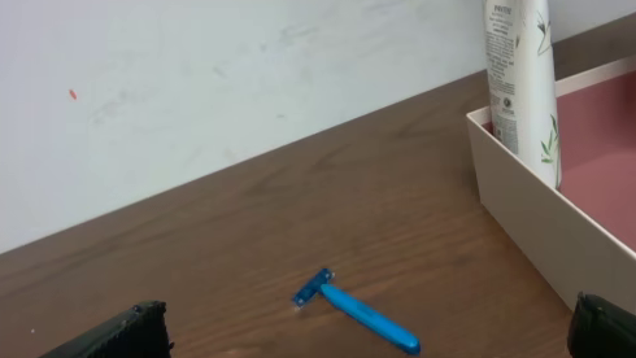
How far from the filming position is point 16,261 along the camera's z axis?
59.2 cm

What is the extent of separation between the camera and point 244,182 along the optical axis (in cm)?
57.2

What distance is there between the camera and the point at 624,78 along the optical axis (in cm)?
33.5

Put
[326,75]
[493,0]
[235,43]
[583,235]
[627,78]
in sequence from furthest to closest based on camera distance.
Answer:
[326,75] → [235,43] → [627,78] → [493,0] → [583,235]

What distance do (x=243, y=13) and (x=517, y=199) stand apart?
0.412 meters

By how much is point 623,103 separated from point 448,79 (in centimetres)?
30.3

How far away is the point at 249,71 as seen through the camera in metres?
0.575

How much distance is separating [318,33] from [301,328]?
392 millimetres

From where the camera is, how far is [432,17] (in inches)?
22.76

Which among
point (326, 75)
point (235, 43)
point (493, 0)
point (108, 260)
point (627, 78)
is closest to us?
point (493, 0)

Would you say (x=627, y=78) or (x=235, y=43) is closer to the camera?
(x=627, y=78)

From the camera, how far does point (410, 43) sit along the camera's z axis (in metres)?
0.591

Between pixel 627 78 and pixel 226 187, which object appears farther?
pixel 226 187

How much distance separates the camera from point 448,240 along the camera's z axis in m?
0.351

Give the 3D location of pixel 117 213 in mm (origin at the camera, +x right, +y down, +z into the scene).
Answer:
(-278, 48, 619)

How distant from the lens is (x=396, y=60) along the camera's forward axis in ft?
1.963

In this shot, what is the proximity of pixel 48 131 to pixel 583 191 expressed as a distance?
0.619 meters

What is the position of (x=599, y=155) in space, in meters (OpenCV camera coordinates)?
(0.259, -0.022, 0.362)

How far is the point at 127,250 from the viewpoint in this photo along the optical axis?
0.520 metres

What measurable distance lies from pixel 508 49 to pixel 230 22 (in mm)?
374

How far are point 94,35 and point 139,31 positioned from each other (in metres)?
0.052

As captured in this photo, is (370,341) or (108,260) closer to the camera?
(370,341)

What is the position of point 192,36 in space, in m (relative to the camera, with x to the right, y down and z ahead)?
(-0.156, -0.180, 0.544)
